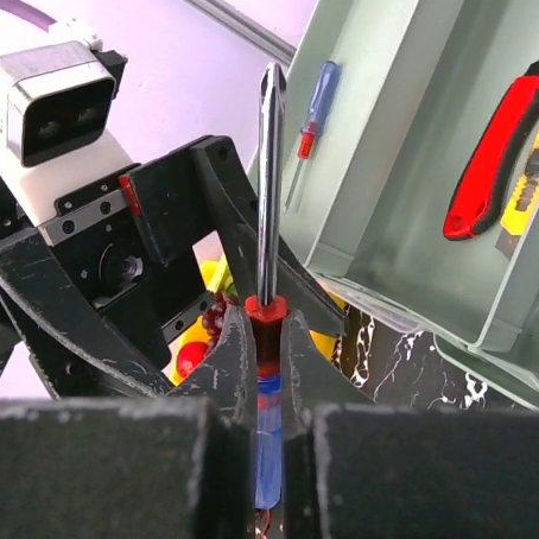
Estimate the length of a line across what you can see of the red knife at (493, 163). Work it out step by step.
True size: about 15.5 cm
Opposite edges: (462, 240), (534, 63)
Size in the image = sqrt((534 - 462)^2 + (240 - 63)^2) = 191 px
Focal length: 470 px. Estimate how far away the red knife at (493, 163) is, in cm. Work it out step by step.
Depth = focal length * true size / size in the image = 470 * 15.5 / 191 = 38.1 cm
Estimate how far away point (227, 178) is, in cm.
24.5
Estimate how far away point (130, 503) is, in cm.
3.5
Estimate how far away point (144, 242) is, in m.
0.24
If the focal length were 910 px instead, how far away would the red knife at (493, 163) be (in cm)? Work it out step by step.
Depth = focal length * true size / size in the image = 910 * 15.5 / 191 = 73.8 cm
